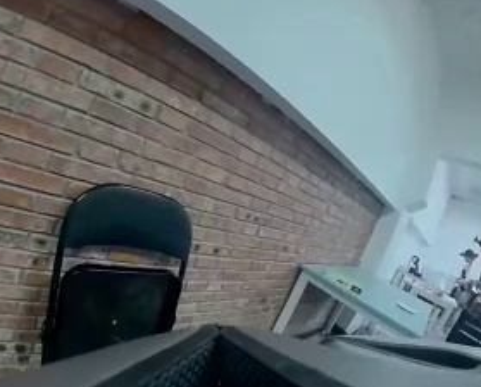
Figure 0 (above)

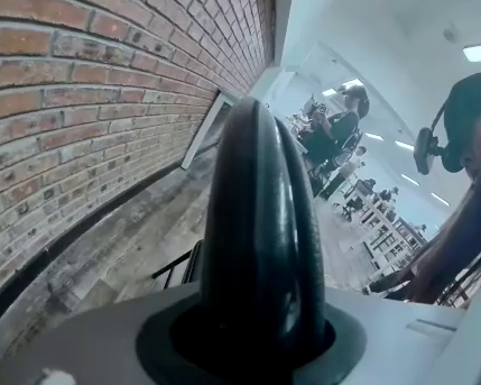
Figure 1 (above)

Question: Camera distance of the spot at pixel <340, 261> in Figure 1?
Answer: 1.904 metres.

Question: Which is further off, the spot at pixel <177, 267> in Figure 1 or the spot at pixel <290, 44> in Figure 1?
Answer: The spot at pixel <290, 44> in Figure 1.

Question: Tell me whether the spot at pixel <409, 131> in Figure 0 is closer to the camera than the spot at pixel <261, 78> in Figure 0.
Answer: No.

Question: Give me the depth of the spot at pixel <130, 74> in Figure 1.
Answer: 0.407 metres.

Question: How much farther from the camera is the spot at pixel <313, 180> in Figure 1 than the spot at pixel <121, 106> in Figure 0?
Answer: 0.956 metres.

